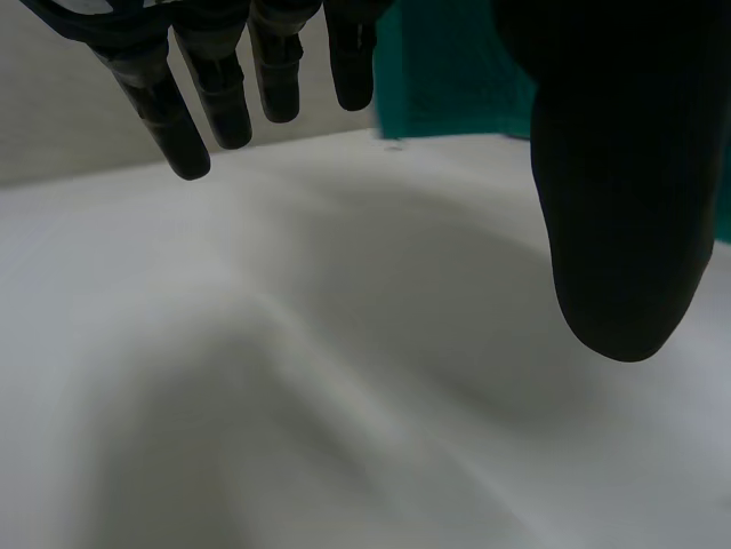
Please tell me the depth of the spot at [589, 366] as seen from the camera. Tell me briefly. Around 25.8 cm.
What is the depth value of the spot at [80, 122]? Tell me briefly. About 55.1 cm from the camera.
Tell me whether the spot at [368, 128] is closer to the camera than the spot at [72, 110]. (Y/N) N.
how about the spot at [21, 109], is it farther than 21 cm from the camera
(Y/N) Y.
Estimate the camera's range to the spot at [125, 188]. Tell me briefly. Around 50.7 cm.
